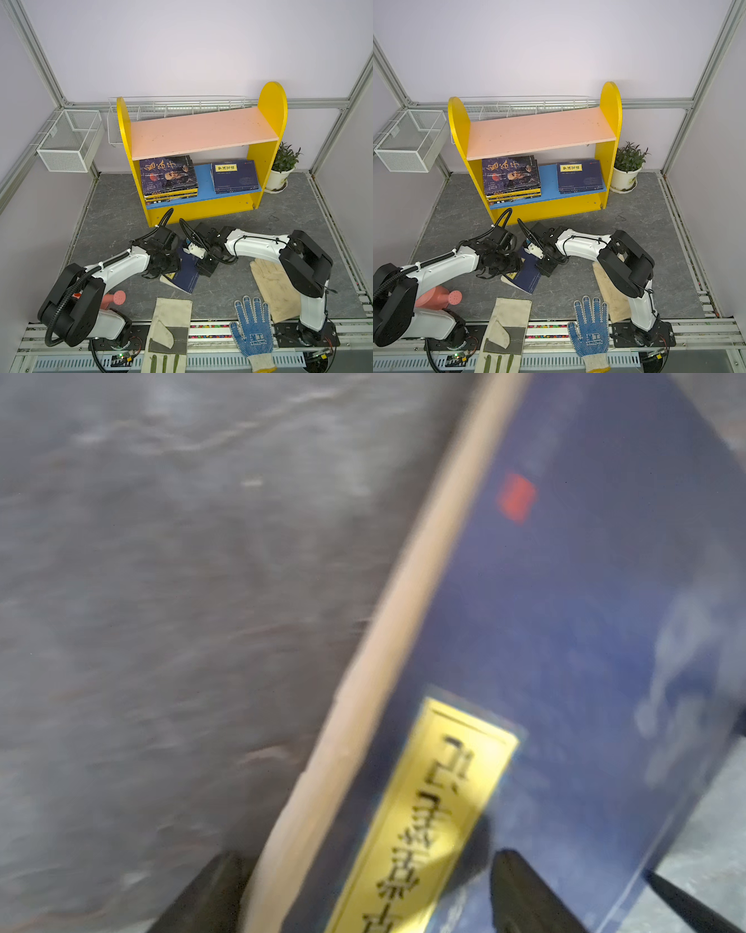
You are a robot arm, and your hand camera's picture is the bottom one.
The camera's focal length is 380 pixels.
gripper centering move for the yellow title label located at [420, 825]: 16 mm right, 13 mm up
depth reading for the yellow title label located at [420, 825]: 93 mm
